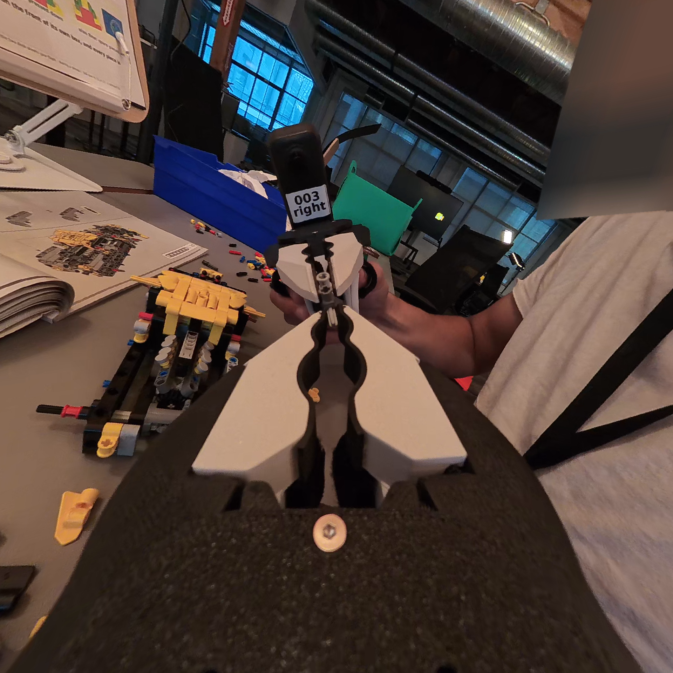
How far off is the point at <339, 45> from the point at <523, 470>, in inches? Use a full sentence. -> The real-world distance between the point at <523, 470> and the point at <339, 45> is approximately 278.7 in.
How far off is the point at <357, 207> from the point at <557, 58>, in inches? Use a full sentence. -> The real-world distance between the point at <557, 58> and the point at <357, 207> is approximately 117.4 in.
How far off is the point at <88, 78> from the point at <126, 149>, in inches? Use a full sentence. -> The real-world distance between the point at <126, 149> and the point at <88, 78> is approximately 145.5 in.
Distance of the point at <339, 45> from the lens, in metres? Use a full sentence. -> The point at <339, 45> lies at roughly 4.942 m from the camera.
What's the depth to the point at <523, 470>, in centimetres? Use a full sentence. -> The estimated depth of the point at <523, 470> from the camera is 6.4 cm.
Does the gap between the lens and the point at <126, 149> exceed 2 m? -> Yes.
